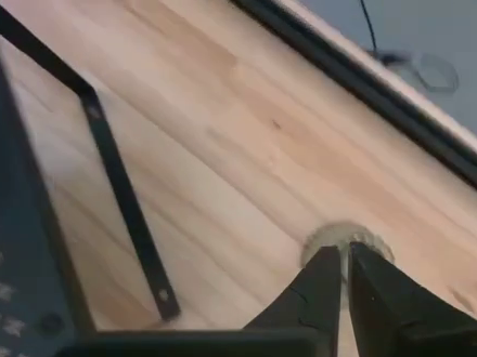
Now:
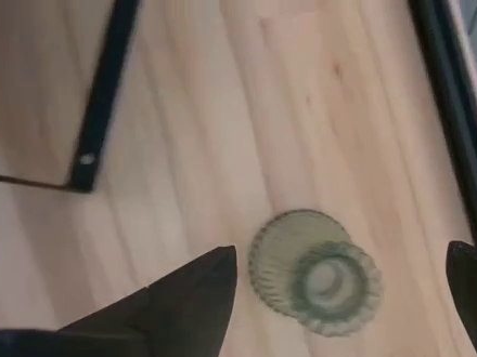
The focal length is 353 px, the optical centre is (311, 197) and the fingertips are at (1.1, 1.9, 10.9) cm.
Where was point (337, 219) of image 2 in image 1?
[345, 220]
